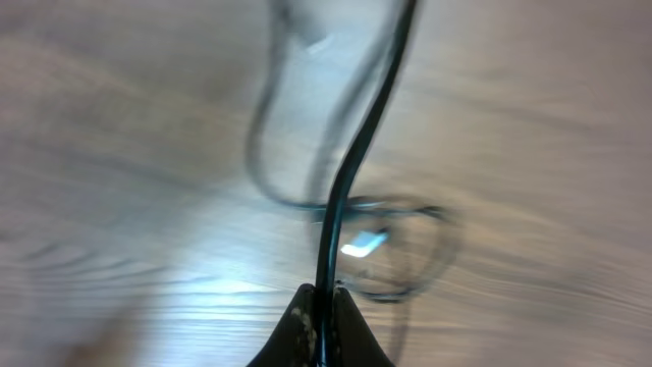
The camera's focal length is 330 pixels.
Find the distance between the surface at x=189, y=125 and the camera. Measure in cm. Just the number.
28
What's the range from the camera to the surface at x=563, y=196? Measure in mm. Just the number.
395
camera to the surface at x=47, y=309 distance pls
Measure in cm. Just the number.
31
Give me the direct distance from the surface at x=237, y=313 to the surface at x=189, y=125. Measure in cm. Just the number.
20
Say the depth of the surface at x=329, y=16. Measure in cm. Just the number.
28
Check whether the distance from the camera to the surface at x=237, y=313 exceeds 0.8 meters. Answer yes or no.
no
